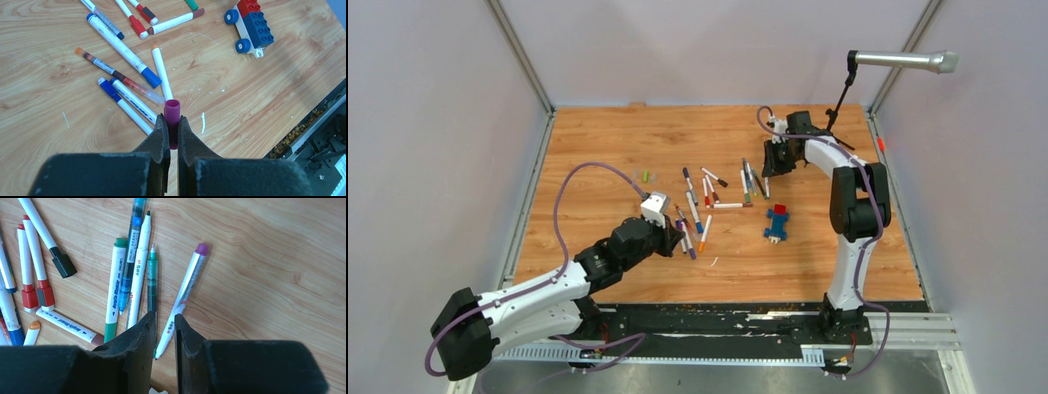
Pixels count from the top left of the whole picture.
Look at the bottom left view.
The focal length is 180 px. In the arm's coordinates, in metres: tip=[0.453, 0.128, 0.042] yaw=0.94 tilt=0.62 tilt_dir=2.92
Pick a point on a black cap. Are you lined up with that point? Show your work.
Black cap: pixel (64, 265)
Going straight down, the gripper lands at: (172, 305)
Gap right in the image ≈ -0.117 m
Gap up in the image ≈ 0.037 m
Image right, in the arm's axes = (cos(yaw), sin(yaw)) = (cos(0.94), sin(0.94)) = (0.590, 0.808)
Image up, in the arm's axes = (-sin(yaw), cos(yaw)) = (-0.808, 0.590)
Move = gap right * image right + gap up * image up = -0.117 * (0.590, 0.808) + 0.037 * (-0.808, 0.590) = (-0.099, -0.073) m
Target = tip + move = (0.453, 0.128) + (-0.099, -0.073) = (0.354, 0.055) m
Length of the move = sqrt((-0.099)^2 + (-0.073)^2) = 0.123 m
Lined up (within 0.02 m)? 0.123 >= 0.02, so no
